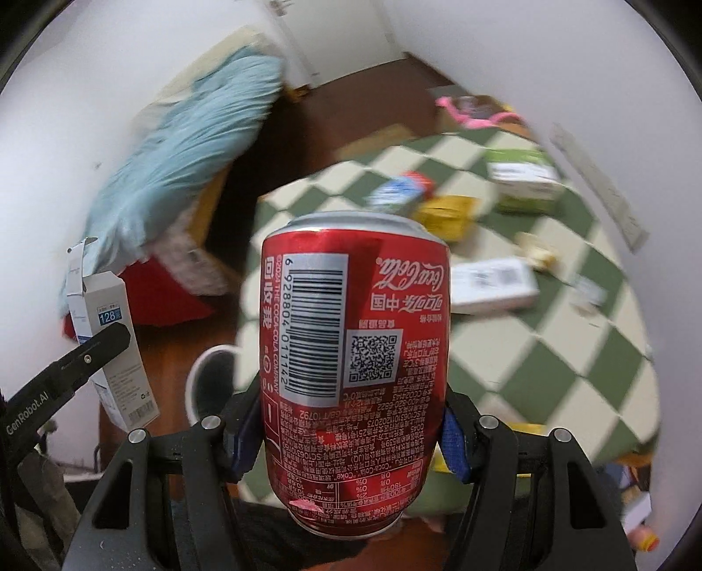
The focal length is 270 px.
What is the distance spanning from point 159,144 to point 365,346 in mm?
2233

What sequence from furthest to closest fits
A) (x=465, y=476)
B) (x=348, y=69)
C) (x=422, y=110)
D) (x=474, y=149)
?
(x=348, y=69) > (x=422, y=110) > (x=474, y=149) > (x=465, y=476)

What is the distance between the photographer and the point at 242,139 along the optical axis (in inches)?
33.36

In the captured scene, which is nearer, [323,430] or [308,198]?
[323,430]

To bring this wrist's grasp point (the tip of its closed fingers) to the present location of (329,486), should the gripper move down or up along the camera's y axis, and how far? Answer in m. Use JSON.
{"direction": "down", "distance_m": 0.022}

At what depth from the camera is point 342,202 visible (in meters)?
0.437

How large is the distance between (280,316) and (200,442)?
0.149ft

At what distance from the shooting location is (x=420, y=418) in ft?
0.260

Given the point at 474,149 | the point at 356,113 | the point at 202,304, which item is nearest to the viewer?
the point at 474,149

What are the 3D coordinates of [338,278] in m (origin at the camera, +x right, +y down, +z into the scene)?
(-0.002, -0.005, 0.068)

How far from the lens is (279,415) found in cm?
7.4

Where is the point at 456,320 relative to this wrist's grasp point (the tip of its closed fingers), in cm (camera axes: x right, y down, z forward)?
(12.1, -1.2, 16.0)

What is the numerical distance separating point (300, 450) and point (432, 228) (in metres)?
0.294

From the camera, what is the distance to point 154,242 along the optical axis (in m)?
0.617

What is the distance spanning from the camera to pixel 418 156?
0.422m

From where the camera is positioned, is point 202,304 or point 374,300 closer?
point 374,300

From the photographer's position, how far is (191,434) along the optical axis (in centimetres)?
6.4

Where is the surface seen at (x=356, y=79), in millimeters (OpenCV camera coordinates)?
(62, -1842, 1742)

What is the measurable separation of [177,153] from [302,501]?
994 millimetres

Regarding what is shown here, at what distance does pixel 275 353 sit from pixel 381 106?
1781mm

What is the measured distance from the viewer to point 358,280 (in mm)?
69

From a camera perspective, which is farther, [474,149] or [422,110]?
[422,110]

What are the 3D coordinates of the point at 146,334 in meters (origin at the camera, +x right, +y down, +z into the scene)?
(-1.200, 0.213, 1.273)

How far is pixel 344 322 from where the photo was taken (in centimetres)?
6.9

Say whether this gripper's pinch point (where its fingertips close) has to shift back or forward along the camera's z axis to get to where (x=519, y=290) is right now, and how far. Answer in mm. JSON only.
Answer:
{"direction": "forward", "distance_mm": 113}

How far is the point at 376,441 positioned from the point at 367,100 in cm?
195.9

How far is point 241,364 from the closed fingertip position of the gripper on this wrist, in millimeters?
305
